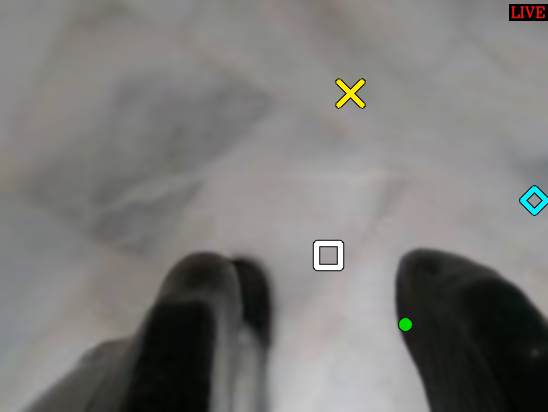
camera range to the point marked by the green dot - 0.099 meters
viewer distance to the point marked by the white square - 0.615 meters
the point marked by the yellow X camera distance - 0.634 meters
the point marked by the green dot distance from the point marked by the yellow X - 0.559 meters
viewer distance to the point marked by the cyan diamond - 0.630 meters
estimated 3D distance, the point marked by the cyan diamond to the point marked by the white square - 0.242 meters
